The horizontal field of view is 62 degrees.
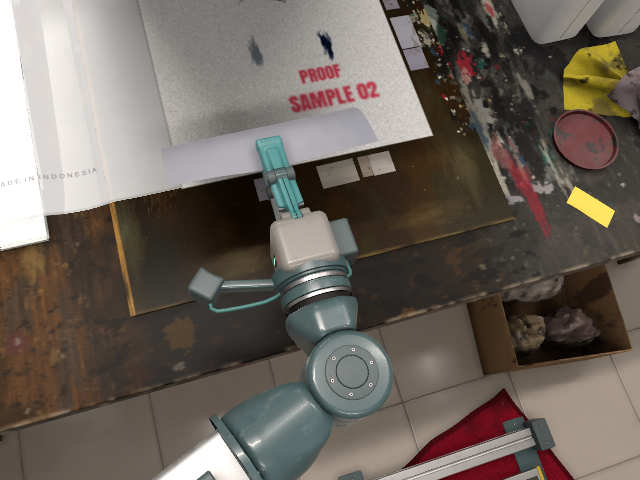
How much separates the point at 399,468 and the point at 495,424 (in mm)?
276

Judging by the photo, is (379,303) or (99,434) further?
(99,434)

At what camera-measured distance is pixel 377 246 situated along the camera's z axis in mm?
665

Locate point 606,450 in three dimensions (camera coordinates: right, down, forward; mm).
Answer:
(746, 548, 1392)

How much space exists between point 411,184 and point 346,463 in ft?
2.866

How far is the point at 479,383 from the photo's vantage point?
1414 millimetres

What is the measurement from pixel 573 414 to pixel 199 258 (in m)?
1.209

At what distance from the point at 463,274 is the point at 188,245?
13.42 inches

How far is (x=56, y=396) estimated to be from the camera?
573mm

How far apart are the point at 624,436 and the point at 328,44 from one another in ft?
4.253

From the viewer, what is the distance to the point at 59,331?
595 millimetres

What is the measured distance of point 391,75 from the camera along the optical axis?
75.4 centimetres

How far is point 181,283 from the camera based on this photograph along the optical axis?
62.3 cm

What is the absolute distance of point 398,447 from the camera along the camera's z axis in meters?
1.338

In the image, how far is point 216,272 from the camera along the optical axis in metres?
0.632

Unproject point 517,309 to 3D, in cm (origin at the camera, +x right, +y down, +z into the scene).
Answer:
(55.0, 19.4, 149.0)

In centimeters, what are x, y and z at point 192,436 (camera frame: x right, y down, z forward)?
(-30.8, 47.5, 129.3)

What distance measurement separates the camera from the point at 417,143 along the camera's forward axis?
72.1 centimetres

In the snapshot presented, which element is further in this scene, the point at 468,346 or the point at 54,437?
the point at 468,346

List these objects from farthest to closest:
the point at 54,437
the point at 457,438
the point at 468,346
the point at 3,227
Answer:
1. the point at 468,346
2. the point at 457,438
3. the point at 54,437
4. the point at 3,227

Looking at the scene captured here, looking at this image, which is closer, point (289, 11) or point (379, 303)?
point (379, 303)

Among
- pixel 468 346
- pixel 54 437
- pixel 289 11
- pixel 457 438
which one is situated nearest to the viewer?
pixel 289 11

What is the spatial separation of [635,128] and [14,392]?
87.3 centimetres
